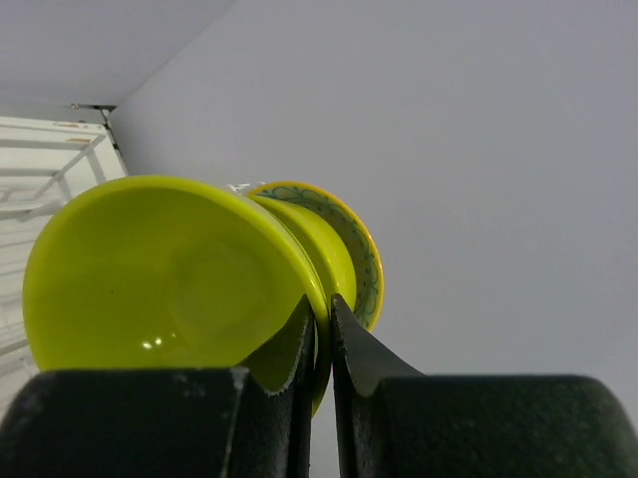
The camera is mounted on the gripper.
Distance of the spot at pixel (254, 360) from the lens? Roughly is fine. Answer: 8 cm
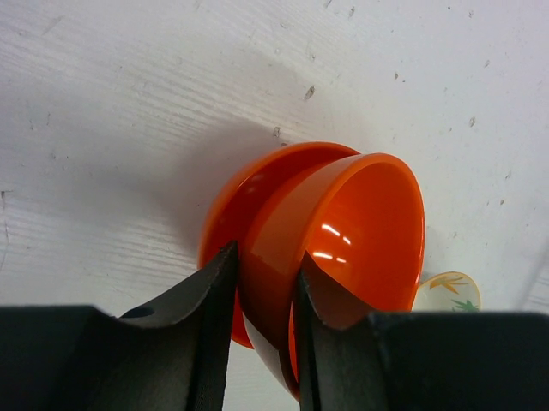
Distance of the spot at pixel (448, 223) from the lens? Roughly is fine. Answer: 31 cm
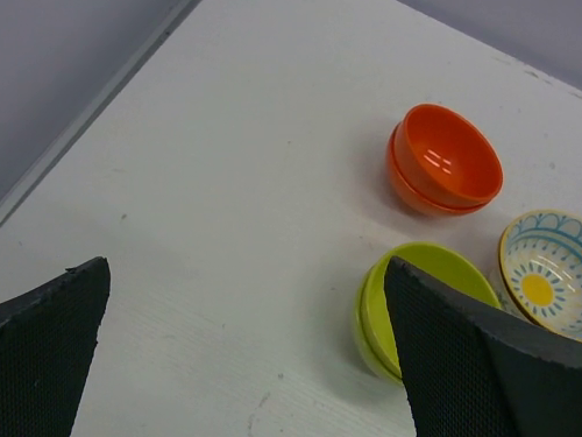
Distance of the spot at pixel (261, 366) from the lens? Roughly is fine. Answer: 37 cm
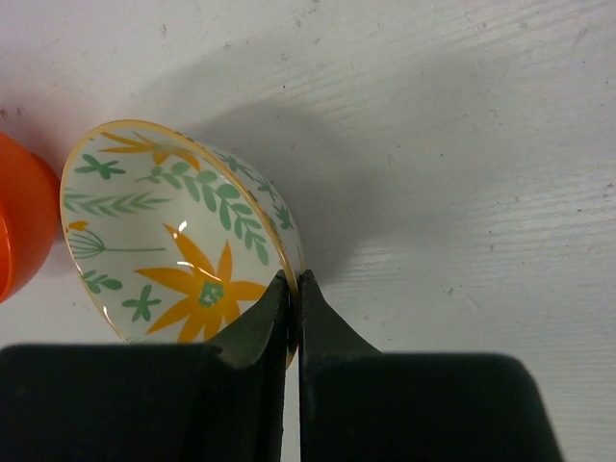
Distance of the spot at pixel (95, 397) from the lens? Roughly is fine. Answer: 3 cm
